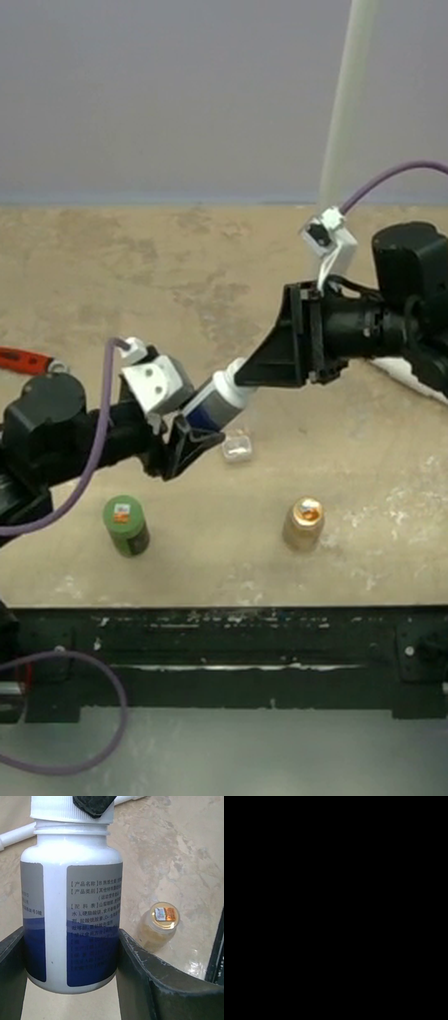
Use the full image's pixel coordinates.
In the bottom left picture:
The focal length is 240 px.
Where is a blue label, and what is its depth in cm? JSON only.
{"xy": [71, 909], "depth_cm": 10.4}
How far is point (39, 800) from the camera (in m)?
0.103
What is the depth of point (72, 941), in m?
0.107
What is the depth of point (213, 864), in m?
0.464
